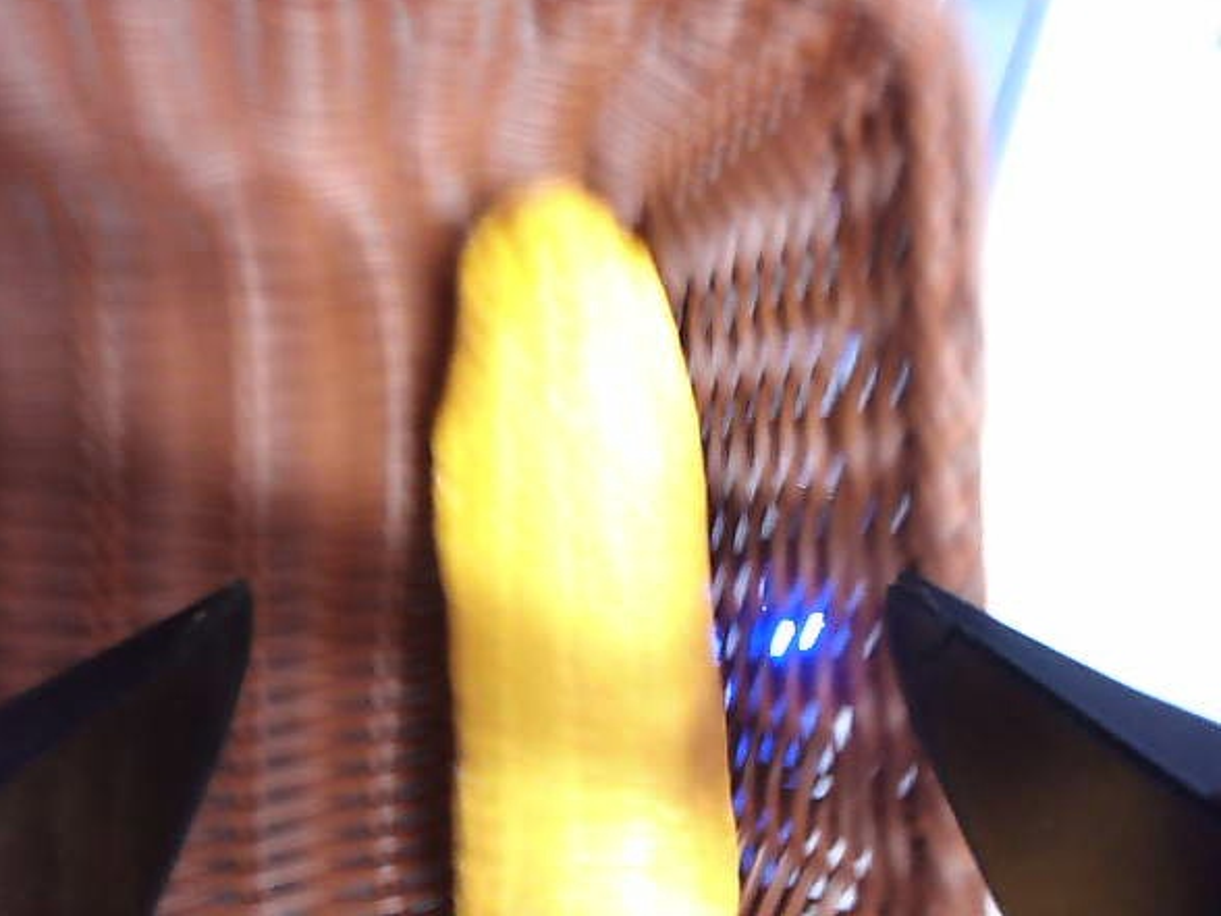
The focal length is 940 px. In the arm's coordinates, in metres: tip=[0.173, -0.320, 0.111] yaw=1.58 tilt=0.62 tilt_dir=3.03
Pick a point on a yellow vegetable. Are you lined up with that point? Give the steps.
Yellow vegetable: at (578, 605)
Spot straight below the gripper: (549, 628)
Offset right in the image ≈ 0.006 m
Offset up in the image ≈ 0.004 m
Image right, in the arm's axes = (cos(yaw), sin(yaw)) = (cos(1.58), sin(1.58)) = (-0.009, 1.000)
Image up, in the arm's axes = (-sin(yaw), cos(yaw)) = (-1.000, -0.009)
Move = offset right × image right + offset up × image up = 0.006 × (-0.009, 1.000) + 0.004 × (-1.000, -0.009) = (-0.004, 0.006) m
Goal = tip + move = (0.173, -0.320) + (-0.004, 0.006) = (0.169, -0.314) m
Distance to move = √((-0.004)² + 0.006²) = 0.007 m
Lined up (within 0.02 m)? 0.007 < 0.02, so yes
